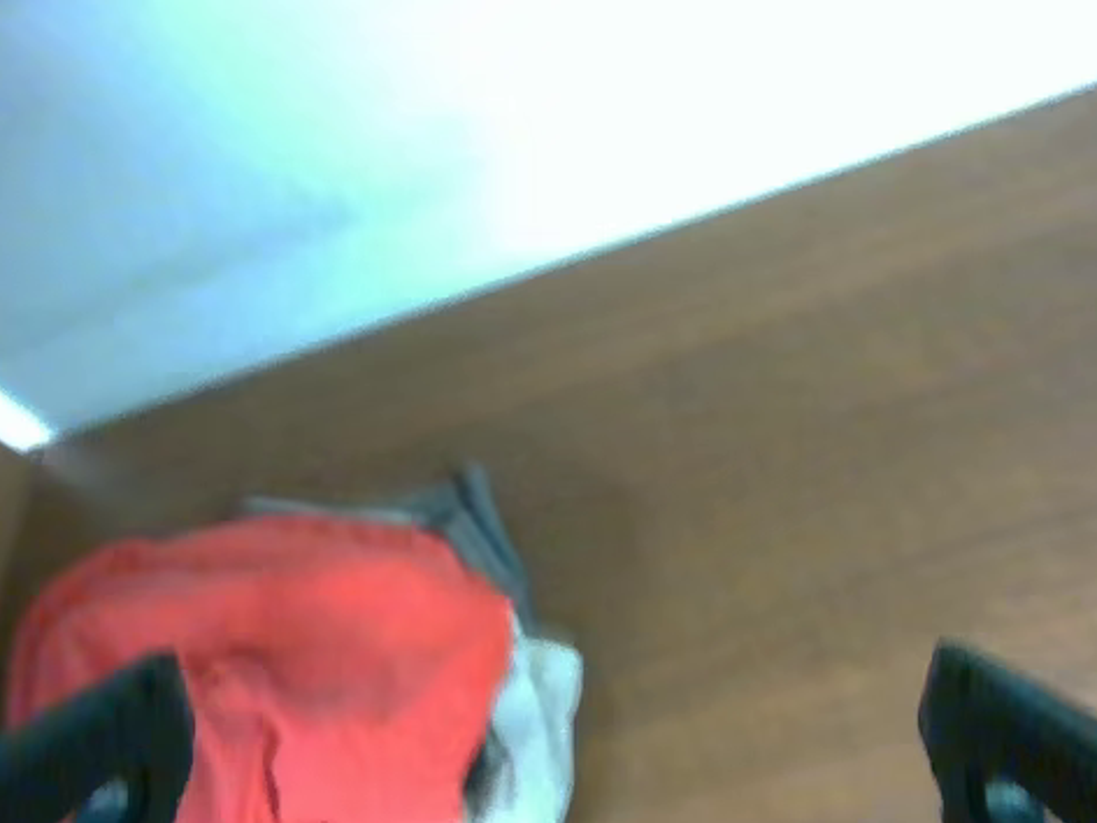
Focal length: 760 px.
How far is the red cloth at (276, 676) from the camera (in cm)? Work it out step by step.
Actual size: about 26.3 cm
Endpoints: (10, 676), (503, 676)
Size in the image = 503 - 10 = 493 px
Distance = focal length * actual size / size in the image = 760 * 26.3 / 493 = 40.5 cm
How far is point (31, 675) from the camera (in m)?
0.387
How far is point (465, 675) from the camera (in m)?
0.361
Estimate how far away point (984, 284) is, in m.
0.582
